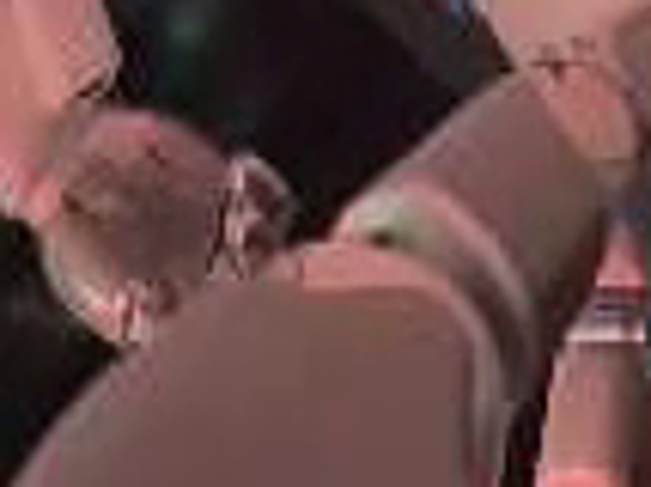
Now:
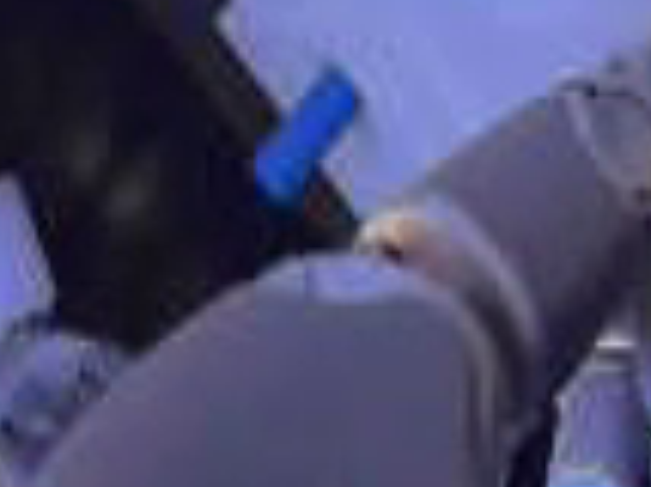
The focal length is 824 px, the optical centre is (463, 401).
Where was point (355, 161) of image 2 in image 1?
out of view
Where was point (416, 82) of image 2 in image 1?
out of view
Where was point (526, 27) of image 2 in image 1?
out of view
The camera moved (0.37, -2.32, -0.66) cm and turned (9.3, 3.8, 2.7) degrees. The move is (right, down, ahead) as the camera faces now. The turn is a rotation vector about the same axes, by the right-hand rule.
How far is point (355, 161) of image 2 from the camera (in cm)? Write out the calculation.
In image 1: out of view, so can't triangulate
Depth by eye ≈ 29.2 cm
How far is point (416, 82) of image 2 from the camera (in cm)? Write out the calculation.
In image 1: out of view, so can't triangulate
Depth by eye ≈ 21.2 cm
